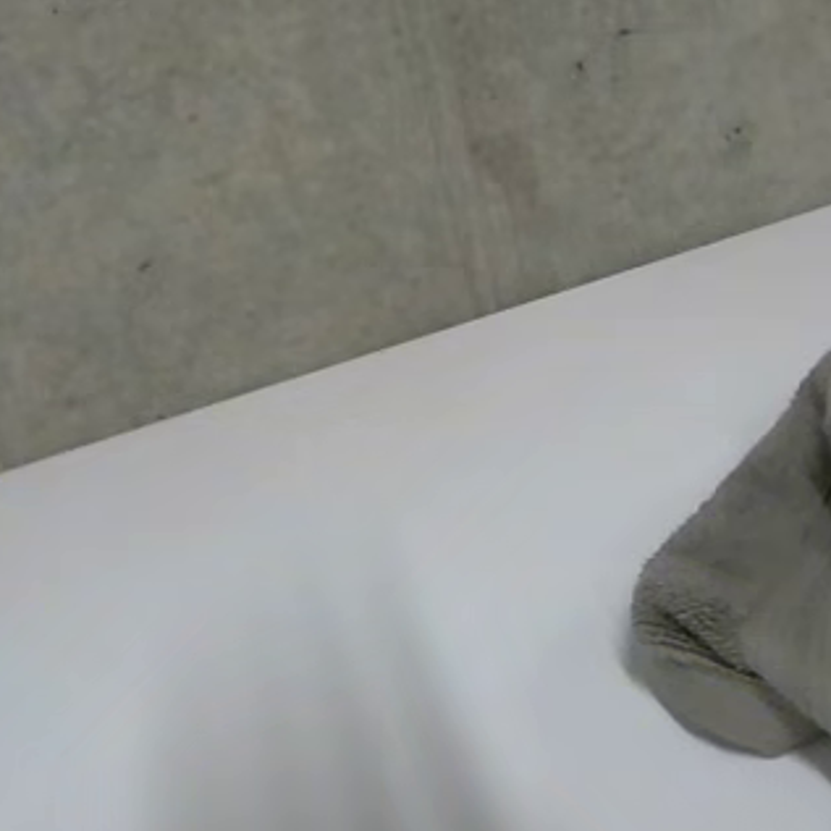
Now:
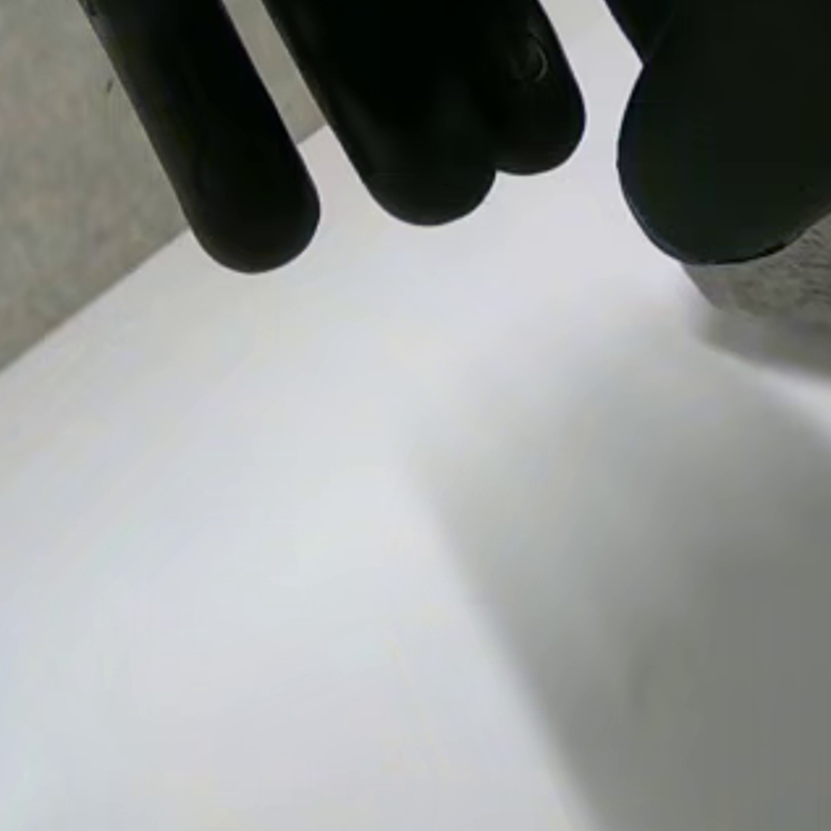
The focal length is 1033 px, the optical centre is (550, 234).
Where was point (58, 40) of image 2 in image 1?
[117, 210]
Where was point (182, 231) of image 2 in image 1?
[149, 423]
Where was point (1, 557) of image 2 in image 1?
out of view
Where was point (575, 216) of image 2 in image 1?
[567, 578]
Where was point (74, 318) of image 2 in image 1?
[9, 472]
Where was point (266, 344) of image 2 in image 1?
[215, 593]
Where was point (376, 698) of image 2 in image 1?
out of view
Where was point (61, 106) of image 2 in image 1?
[92, 269]
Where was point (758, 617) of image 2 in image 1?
out of view
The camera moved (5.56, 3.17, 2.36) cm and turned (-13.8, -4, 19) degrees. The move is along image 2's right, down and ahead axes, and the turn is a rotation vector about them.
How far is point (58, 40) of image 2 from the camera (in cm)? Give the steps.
In image 1: (117, 210)
Lens distortion: small
With the camera's turn undone = (117, 210) rotated by (13.8, 4, -19) degrees = (166, 96)
Disparity in x = 166 - 58 = 108 px
Pixels from centre = 166 - 550 = -384 px
Depth = (focal length × move right - pixels from centre × move ahead) / disparity = (1033 × 5.56 - (-384) × 2.36) / 108 = (5743.48 - (-906.24)) / 108 = 6649.72 / 108 = 61.6 cm
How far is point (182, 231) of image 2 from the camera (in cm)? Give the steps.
In image 1: (149, 423)
Lens distortion: small
With the camera's turn undone = (149, 423) rotated by (13.8, 4, -19) degrees = (278, 277)
Disparity in x = 278 - 182 = 96 px
Pixels from centre = 278 - 550 = -272 px
Depth = (focal length × move right - pixels from centre × move ahead) / disparity = (1033 × 5.56 - (-272) × 2.36) / 96 = (5743.48 - (-641.92)) / 96 = 6385.4 / 96 = 66.5 cm
